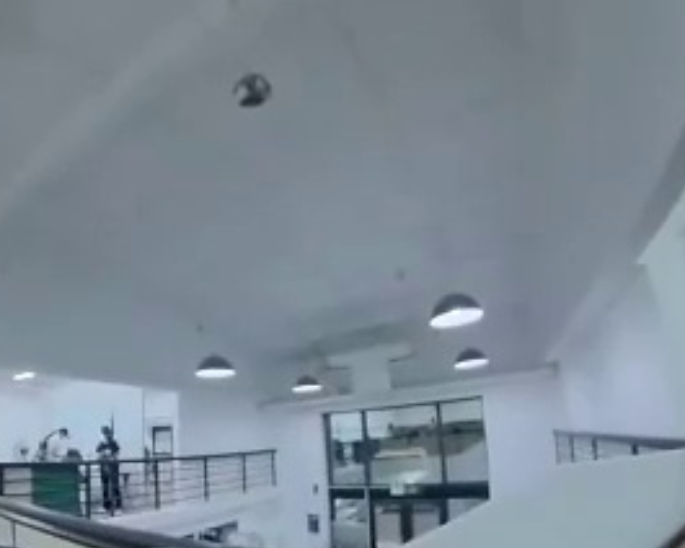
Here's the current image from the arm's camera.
Prompt: Does the spot at (360, 246) sit beyond the 7 ft mark from the camera?
Response: yep

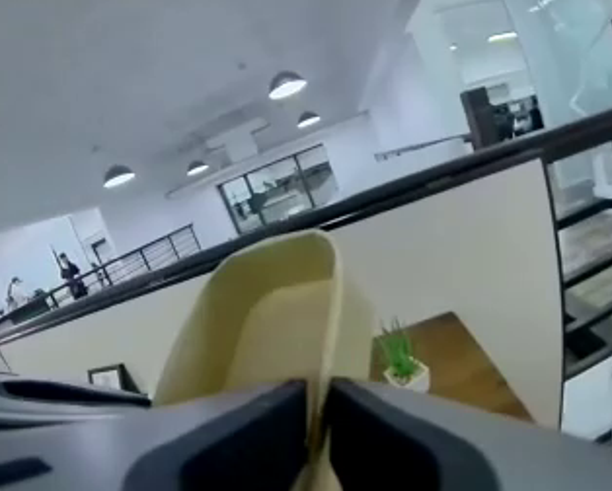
Prompt: Does the spot at (478, 394) sit beyond the 2 ft mark from the camera?
Response: nope

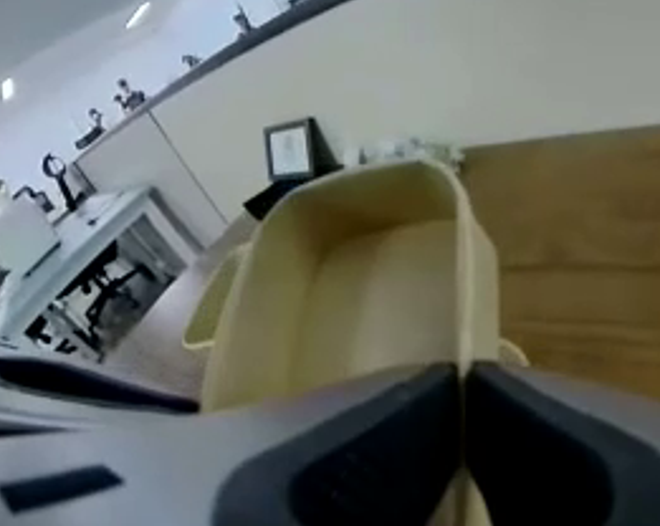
Prompt: Does the spot at (259, 352) sit beyond the 1.5 ft mark from the camera?
Response: nope

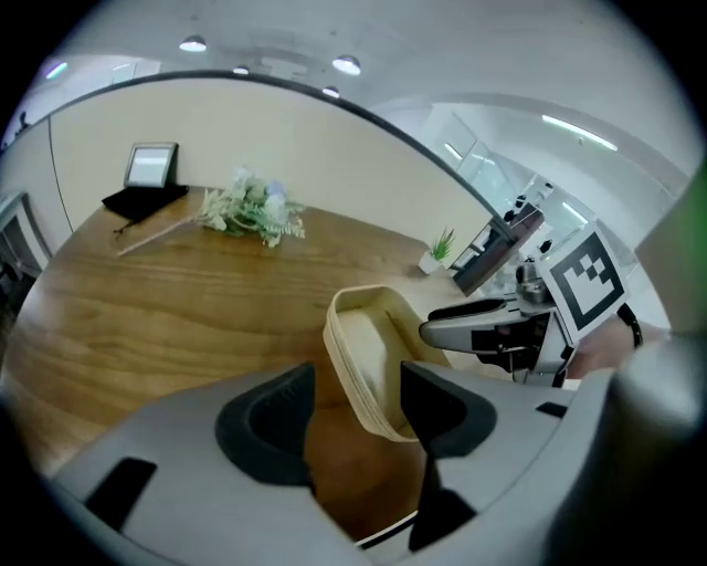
Prompt: Does the spot at (333, 296) sit beyond the 1.2 ft mark from the camera?
Response: nope

